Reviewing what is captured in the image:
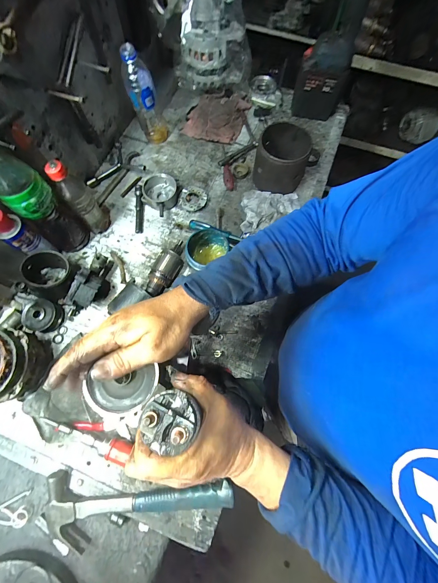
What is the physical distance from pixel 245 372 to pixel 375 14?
4.556ft

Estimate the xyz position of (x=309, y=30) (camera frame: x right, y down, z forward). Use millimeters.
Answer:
(434, -1253, 1229)

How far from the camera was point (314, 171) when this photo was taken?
696 mm

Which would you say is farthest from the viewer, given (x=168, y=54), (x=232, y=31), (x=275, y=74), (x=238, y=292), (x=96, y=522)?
(x=275, y=74)

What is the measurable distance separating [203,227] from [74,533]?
648 millimetres

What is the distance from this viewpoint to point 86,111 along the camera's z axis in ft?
1.964

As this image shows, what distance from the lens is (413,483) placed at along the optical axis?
0.186m

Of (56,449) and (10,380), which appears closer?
(10,380)

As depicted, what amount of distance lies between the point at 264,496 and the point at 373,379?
0.178m

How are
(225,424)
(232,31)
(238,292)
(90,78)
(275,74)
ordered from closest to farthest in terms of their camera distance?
(225,424), (238,292), (90,78), (232,31), (275,74)

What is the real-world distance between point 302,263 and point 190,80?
2.314 feet

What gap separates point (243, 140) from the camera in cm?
72.4

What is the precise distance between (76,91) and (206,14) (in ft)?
1.146

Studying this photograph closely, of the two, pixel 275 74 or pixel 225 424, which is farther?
pixel 275 74

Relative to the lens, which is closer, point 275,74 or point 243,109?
point 243,109

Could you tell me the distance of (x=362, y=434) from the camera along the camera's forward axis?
238 mm

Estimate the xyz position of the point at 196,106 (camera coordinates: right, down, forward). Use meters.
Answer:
(-0.066, -0.543, 0.753)

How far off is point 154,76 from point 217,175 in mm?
364

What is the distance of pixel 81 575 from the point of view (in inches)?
17.64

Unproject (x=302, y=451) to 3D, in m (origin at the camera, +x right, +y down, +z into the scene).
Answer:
(0.102, 0.194, 0.310)

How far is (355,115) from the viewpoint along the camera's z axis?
49.33 inches

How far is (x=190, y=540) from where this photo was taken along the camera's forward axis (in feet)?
1.489

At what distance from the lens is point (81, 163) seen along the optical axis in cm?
62.5
